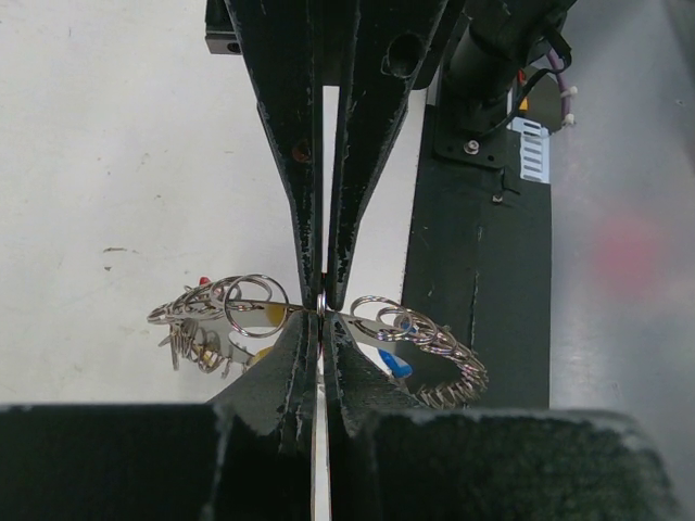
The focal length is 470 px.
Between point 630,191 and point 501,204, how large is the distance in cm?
14.0

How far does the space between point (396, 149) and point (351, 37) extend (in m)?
0.339

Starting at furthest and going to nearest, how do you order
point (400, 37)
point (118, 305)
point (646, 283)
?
1. point (646, 283)
2. point (118, 305)
3. point (400, 37)

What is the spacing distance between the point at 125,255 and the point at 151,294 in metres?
0.039

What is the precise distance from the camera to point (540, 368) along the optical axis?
38.7 cm

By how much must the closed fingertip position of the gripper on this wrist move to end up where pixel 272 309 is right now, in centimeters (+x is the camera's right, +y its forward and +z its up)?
(-1.8, 1.1, 0.3)

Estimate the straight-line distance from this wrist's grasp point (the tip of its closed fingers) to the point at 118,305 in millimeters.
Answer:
262

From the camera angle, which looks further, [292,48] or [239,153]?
[239,153]

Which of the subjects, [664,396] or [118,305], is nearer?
[118,305]

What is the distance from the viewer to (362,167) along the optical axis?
125mm

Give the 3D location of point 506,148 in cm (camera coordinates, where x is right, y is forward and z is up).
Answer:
(15.0, 45.4, 10.7)

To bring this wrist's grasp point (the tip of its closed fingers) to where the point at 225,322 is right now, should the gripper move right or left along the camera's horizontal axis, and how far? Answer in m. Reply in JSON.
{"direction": "left", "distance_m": 0.038}

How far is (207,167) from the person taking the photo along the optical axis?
1.321 ft

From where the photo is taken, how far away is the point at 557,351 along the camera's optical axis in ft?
1.298

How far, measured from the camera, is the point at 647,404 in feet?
1.285

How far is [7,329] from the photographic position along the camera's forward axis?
0.332 m

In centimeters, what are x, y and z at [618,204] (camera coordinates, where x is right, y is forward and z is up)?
(25.8, 45.9, 5.3)

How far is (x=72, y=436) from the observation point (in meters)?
0.032

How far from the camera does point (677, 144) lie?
0.498m

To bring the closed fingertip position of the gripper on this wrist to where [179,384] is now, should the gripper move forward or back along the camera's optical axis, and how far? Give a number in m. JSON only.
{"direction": "forward", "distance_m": 0.189}

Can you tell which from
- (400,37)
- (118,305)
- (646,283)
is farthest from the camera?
(646,283)

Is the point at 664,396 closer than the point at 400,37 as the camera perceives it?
No

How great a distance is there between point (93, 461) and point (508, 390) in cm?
38.4

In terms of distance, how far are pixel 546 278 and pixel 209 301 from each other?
330mm

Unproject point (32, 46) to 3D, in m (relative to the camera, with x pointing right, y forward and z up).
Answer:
(-0.288, 0.414, 0.196)

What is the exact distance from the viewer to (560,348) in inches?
15.62

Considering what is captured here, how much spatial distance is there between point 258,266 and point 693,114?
19.29 inches
